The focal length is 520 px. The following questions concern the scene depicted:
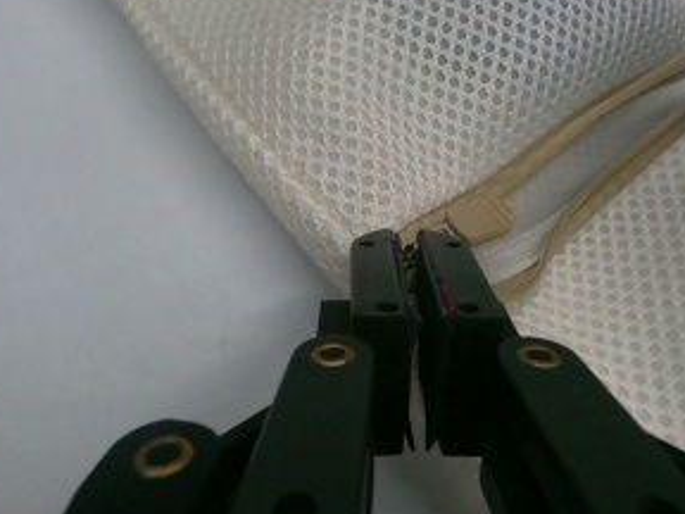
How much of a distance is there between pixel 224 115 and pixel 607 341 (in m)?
0.10

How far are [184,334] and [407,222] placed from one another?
2.28 inches

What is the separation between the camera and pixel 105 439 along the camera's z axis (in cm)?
10.8

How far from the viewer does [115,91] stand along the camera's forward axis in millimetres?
163

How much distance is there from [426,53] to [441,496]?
107 mm

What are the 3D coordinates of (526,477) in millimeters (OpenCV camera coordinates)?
(23, 28, 65)

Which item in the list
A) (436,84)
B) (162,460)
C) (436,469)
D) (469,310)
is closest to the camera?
(162,460)

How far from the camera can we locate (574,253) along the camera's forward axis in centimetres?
12.6

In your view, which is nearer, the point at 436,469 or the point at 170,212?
the point at 436,469

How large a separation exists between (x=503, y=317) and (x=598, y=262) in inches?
2.41

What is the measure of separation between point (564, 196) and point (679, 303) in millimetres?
43

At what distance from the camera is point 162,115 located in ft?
0.52

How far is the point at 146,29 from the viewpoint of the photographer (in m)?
0.15

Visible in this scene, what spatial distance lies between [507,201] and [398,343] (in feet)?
0.23

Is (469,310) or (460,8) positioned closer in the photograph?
(469,310)

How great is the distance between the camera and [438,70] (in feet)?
0.43

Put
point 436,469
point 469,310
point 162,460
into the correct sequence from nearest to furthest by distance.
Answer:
1. point 162,460
2. point 469,310
3. point 436,469

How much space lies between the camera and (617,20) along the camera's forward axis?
14.5 centimetres

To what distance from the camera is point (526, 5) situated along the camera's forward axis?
136 mm

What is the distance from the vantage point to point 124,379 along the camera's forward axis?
0.12 metres

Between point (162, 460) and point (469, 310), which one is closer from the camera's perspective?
point (162, 460)

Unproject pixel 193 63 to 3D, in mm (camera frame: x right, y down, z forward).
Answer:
(-40, -53, 140)

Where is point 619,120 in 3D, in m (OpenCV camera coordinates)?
(0.087, -0.043, 0.159)
